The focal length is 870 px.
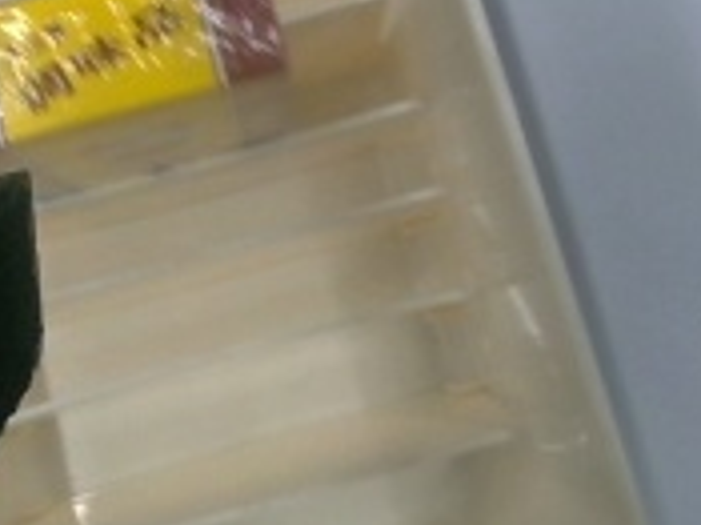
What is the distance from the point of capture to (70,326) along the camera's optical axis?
0.821 feet

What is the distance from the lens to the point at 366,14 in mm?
202

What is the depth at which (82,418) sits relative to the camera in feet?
0.820

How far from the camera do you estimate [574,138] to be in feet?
0.883

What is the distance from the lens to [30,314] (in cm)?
9.0

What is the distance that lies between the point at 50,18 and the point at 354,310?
0.144m

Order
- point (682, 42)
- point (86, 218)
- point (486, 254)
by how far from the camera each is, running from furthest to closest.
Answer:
point (682, 42)
point (86, 218)
point (486, 254)

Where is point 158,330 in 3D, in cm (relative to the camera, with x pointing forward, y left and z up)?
(25.3, 5.6, -1.9)

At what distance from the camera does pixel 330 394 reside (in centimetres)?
25.6

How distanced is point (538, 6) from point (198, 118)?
16.1 cm

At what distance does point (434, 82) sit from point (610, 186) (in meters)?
0.096

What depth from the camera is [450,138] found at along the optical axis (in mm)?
198

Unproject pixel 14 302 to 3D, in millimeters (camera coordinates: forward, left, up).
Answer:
(86, 34, -4)

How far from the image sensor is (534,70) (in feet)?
0.883

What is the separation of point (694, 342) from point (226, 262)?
14.1 centimetres

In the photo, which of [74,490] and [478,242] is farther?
[74,490]

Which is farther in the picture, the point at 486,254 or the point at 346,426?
the point at 346,426
